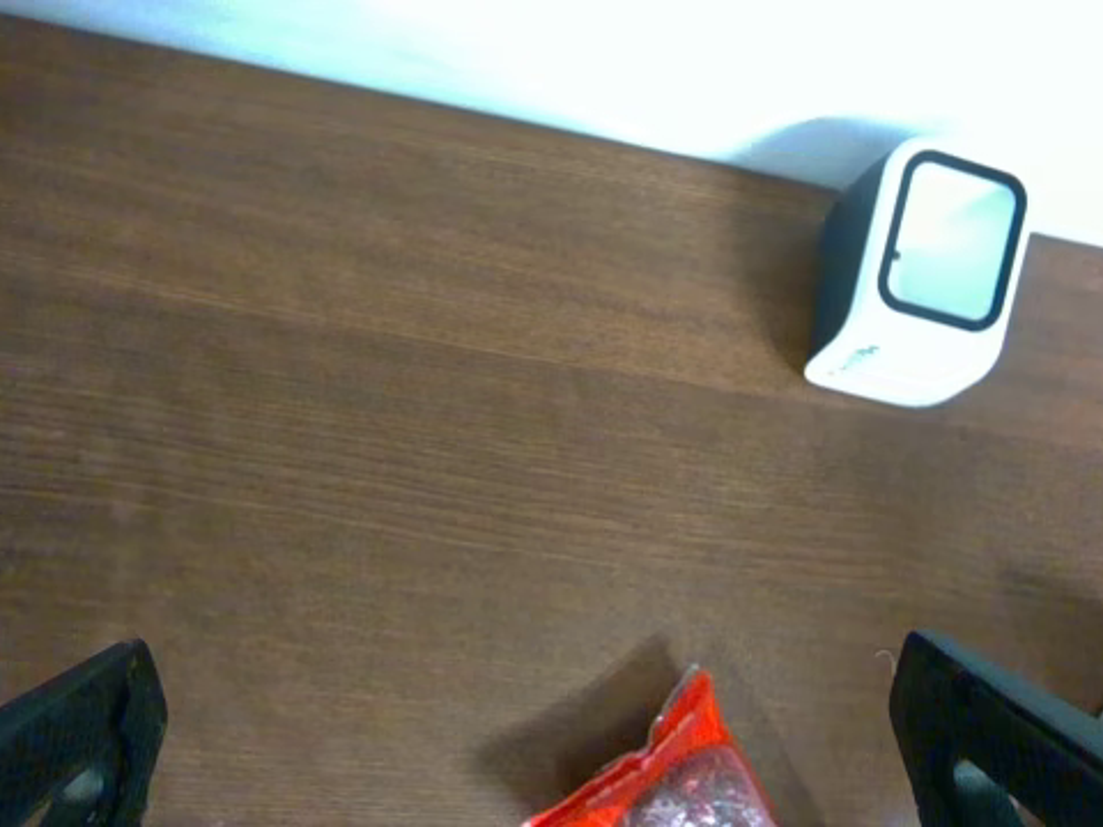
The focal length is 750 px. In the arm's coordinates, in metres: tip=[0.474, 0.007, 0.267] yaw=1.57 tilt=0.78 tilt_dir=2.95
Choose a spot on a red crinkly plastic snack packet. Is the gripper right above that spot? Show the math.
Red crinkly plastic snack packet: pixel (676, 784)
Where the gripper would land: (418, 653)
Error right in the picture ≈ 0.115 m
Error up in the picture ≈ -0.054 m
Picture right, in the arm's axes = (cos(yaw), sin(yaw)) = (cos(1.57), sin(1.57)) = (0.001, 1.000)
Picture up, in the arm's axes = (-sin(yaw), cos(yaw)) = (-1.000, 0.001)
Move = error right × picture right + error up × picture up = 0.115 × (0.001, 1.000) + (-0.054) × (-1.000, 0.001) = (0.054, 0.115) m
New position = tip + move = (0.474, 0.007) + (0.054, 0.115) = (0.528, 0.122) m
Distance to move = √(0.054² + 0.115²) = 0.127 m
Lined up (within 0.02 m)? 0.127 ≥ 0.02, so no
